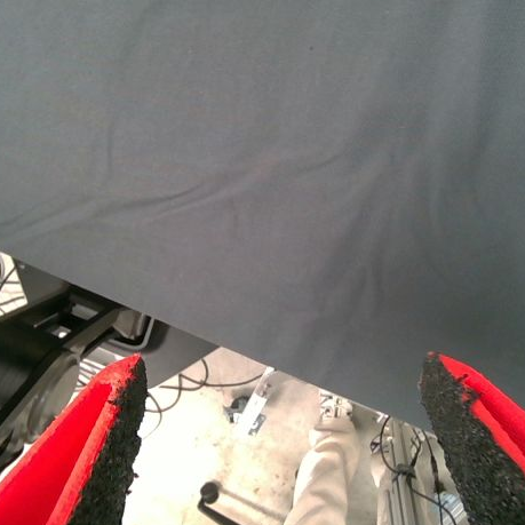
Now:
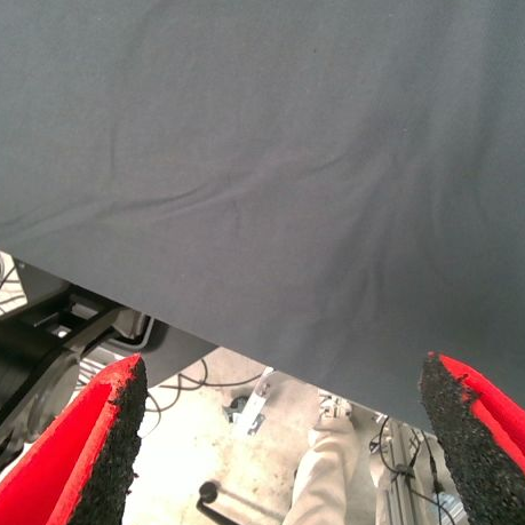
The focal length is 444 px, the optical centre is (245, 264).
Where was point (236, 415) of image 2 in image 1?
[236, 416]
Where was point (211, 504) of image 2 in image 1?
[212, 505]
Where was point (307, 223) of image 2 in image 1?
[304, 222]
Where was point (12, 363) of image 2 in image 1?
[11, 363]
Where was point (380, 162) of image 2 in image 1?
[377, 160]
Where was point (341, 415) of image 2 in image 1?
[342, 415]
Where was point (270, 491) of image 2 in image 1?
[271, 491]
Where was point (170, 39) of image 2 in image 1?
[167, 37]
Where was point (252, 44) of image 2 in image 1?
[248, 42]
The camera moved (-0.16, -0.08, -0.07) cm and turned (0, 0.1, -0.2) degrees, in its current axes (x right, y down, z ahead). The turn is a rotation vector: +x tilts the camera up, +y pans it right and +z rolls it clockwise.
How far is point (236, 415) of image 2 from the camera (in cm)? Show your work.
Match in image 1: (236, 416)
Lens distortion: small
Without the rotation = (236, 416) rotated by (0, -0.1, 0.2) degrees = (235, 416)
Parallax in x = 235 - 236 = -1 px, too small to triangulate
Estimated depth: about 140.9 cm
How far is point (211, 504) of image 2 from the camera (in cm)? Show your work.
Match in image 1: (212, 505)
Lens distortion: small
Without the rotation = (212, 505) rotated by (0, -0.1, 0.2) degrees = (210, 505)
Parallax in x = 210 - 211 = -1 px, too small to triangulate
Estimated depth: about 169.4 cm
